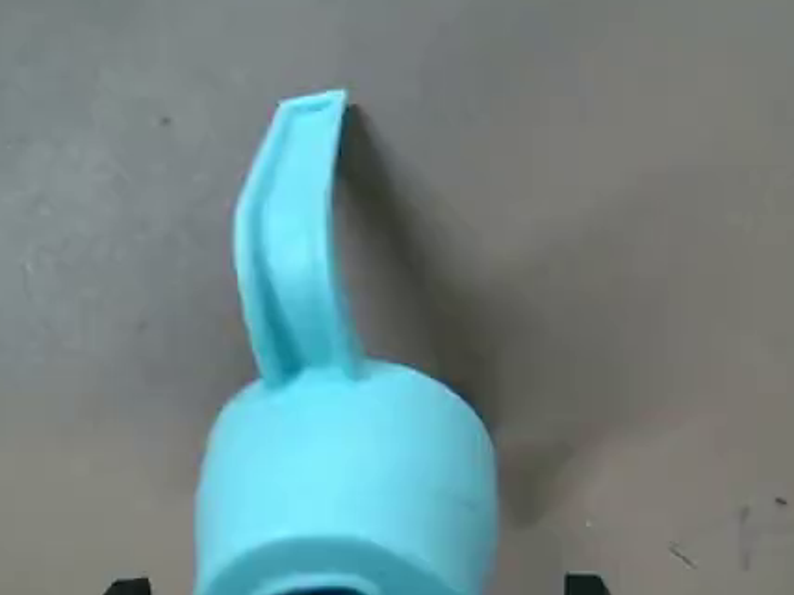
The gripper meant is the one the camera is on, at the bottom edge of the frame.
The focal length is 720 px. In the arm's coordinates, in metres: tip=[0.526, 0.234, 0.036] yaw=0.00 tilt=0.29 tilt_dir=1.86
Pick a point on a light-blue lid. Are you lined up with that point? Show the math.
Light-blue lid: at (347, 527)
Where the gripper would land: (363, 588)
Error right in the picture ~ 0.003 m
Error up in the picture ~ 0.016 m
Picture right, in the arm's axes = (cos(yaw), sin(yaw)) = (cos(0.00), sin(0.00)) = (1.000, 0.000)
Picture up, in the arm's axes = (-sin(yaw), cos(yaw)) = (0.000, 1.000)
Move = error right * picture right + error up * picture up = 0.003 * (1.000, 0.000) + 0.016 * (0.000, 1.000) = (0.003, 0.016) m
Target = tip + move = (0.526, 0.234) + (0.003, 0.016) = (0.529, 0.250) m
Distance to move = sqrt(0.003**2 + 0.016**2) = 0.016 m
Lined up (within 0.02 m)? 0.016 < 0.02, so yes
